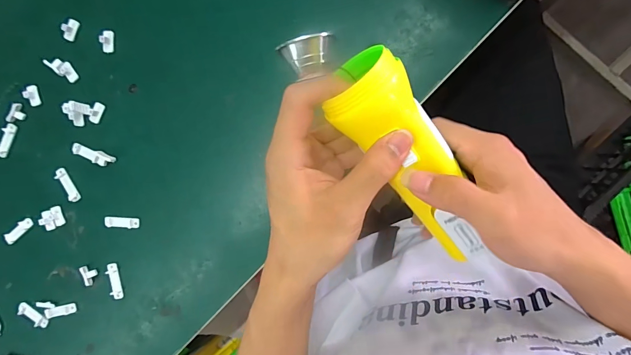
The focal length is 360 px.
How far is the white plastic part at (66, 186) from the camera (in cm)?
36.4
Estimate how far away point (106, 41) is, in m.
0.34
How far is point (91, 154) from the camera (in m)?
0.35
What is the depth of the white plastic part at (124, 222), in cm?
36.0
